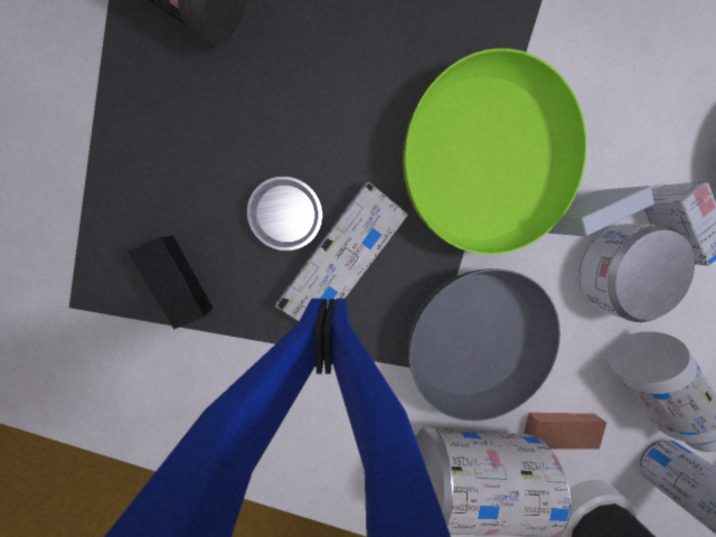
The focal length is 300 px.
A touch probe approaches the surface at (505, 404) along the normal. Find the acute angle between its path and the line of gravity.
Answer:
77°.
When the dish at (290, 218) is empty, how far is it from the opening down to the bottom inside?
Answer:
0.7 cm.
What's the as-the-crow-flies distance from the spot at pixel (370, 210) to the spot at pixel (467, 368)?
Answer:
17.1 cm.
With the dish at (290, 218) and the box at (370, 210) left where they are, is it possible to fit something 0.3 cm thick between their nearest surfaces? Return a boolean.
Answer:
True
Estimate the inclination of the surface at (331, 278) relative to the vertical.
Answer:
90°.
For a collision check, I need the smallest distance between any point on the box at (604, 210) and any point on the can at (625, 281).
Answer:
2.2 cm.
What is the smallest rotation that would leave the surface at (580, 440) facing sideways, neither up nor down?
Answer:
90°.
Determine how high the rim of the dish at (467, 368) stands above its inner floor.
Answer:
2.4 cm.
